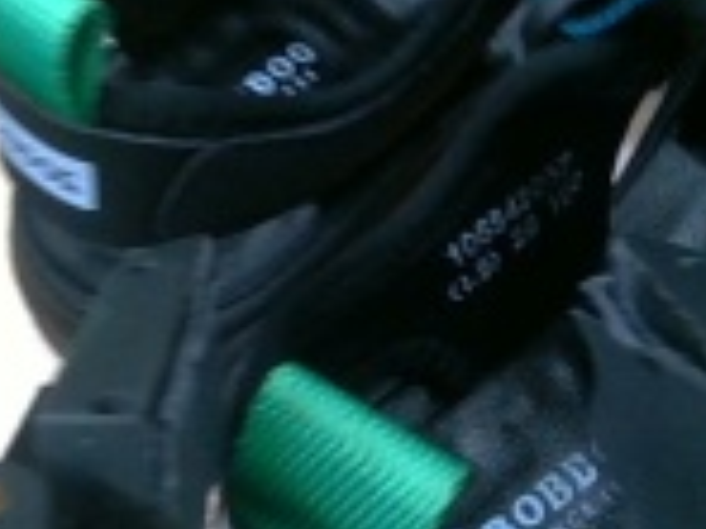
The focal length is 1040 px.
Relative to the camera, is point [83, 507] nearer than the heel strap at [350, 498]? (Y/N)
Y.

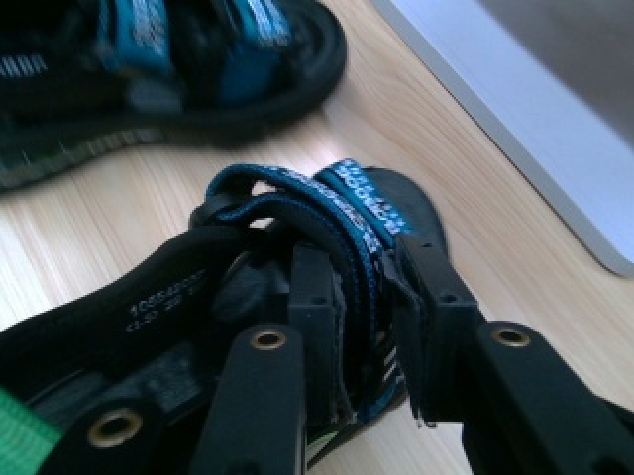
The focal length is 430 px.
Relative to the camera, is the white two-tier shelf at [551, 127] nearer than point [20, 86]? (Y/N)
N.

